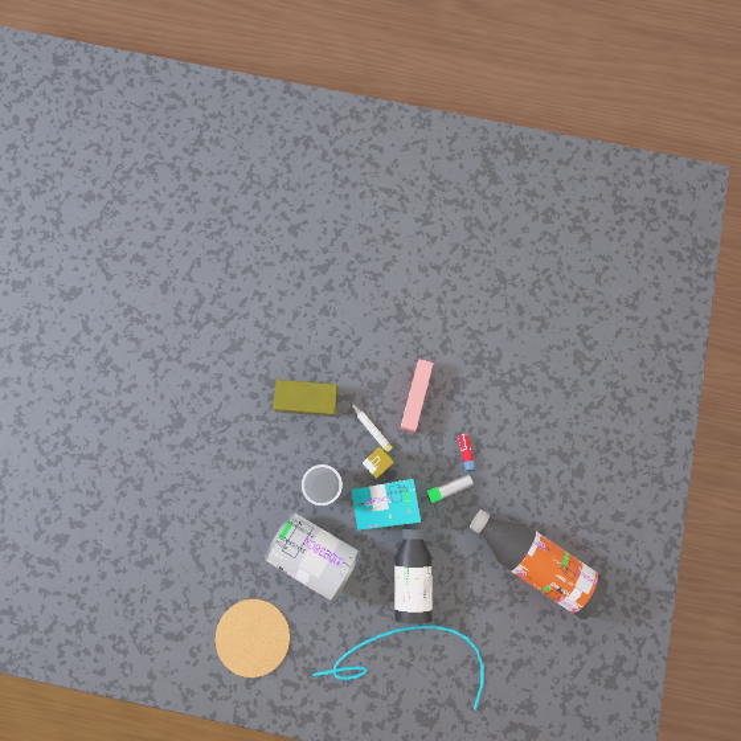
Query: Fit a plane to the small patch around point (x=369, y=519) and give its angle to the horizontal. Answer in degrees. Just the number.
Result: 40
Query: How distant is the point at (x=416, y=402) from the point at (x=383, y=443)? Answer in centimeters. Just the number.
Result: 7.6
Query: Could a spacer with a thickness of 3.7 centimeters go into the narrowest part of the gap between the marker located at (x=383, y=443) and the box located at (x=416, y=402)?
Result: no
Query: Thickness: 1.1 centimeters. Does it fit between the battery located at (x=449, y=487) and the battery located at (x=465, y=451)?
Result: no
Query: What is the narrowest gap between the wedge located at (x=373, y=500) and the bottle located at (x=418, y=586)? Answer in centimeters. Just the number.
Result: 0.7
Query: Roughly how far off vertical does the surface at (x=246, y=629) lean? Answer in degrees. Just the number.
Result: 90
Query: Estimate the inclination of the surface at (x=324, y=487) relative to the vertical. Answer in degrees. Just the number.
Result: 89
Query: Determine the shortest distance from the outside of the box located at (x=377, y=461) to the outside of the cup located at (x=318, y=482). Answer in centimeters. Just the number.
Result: 3.5
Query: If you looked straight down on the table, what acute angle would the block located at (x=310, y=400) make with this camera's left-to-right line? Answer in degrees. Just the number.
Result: 5
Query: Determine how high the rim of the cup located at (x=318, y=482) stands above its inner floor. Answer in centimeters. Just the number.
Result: 6.1
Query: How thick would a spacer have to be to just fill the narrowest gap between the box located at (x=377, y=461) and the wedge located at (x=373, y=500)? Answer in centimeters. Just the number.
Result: 0.9
